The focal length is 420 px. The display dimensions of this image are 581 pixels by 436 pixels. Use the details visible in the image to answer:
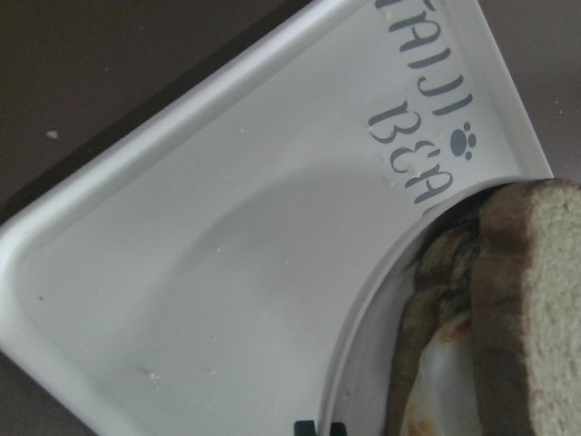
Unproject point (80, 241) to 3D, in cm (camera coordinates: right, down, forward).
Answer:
(-8.5, 0.8, 17.1)

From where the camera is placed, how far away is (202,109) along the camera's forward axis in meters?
0.181

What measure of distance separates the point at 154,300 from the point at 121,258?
0.024 m

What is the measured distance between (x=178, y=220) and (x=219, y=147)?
0.037m

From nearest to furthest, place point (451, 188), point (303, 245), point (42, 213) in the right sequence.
point (42, 213), point (303, 245), point (451, 188)

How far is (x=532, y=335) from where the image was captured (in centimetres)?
12.3

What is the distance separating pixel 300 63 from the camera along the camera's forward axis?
199mm

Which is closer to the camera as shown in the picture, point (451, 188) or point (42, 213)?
point (42, 213)

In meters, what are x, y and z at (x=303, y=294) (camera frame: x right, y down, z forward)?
(0.006, 0.038, 0.214)

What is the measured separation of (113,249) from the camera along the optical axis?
6.95 inches

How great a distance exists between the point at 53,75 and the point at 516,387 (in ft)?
0.631

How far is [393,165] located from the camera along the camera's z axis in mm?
226

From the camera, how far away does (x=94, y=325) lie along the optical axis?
0.581 feet

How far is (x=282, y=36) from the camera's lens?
191 mm

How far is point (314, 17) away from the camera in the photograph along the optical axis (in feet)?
0.640

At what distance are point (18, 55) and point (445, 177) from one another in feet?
0.691

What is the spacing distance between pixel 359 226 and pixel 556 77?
0.169m

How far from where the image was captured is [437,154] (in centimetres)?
23.6

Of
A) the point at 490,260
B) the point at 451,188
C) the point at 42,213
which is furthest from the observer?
the point at 451,188

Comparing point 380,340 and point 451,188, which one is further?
point 451,188

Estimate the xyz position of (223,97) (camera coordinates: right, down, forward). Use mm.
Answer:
(-29, -53, 184)

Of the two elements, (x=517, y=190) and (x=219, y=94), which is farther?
(x=219, y=94)

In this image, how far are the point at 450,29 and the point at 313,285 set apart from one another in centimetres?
15.7
